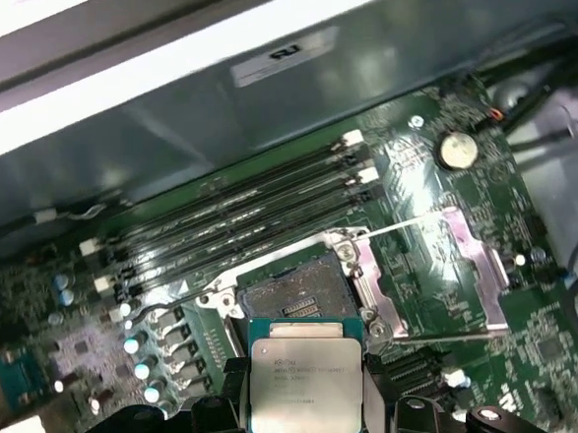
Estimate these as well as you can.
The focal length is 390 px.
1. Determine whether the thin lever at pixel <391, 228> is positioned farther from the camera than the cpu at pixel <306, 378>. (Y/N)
Y
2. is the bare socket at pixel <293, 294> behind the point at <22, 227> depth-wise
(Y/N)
Y
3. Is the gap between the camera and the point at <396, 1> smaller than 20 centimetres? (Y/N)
Y
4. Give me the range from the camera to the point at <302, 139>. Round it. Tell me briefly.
21 centimetres.
